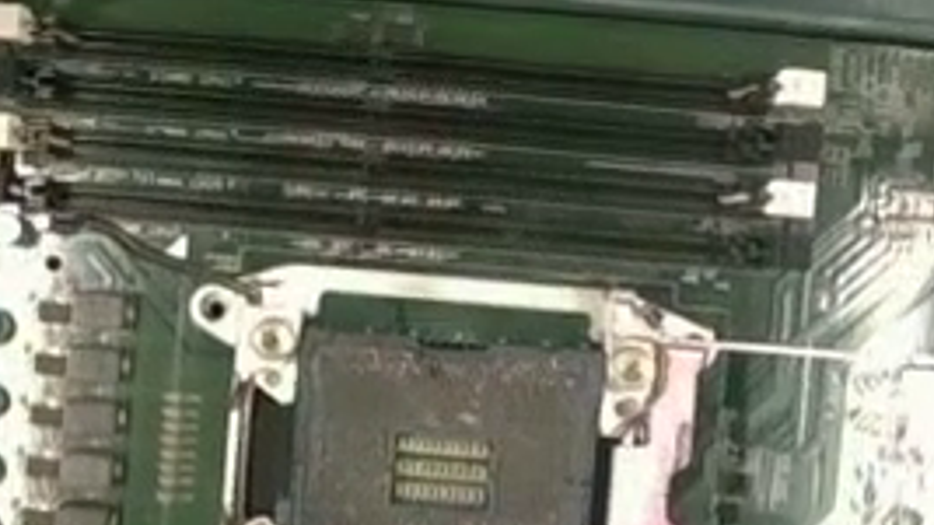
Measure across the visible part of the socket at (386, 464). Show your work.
Physical span ≈ 8.5 cm
Edges: (229, 451), (668, 488)
Apparent span = sqrt((668 - 229)^2 + (488 - 451)^2) = 441 px
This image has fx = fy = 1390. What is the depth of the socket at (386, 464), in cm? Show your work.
Depth = focal length * physical span / apparent span = 1390 * 8.5 / 441 = 26.8 cm
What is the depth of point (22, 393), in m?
0.274
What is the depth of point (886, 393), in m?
0.265
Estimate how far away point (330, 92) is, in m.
0.272
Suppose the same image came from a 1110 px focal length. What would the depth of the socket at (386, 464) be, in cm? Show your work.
Depth = focal length * physical span / apparent span = 1110 * 8.5 / 441 = 21.4 cm
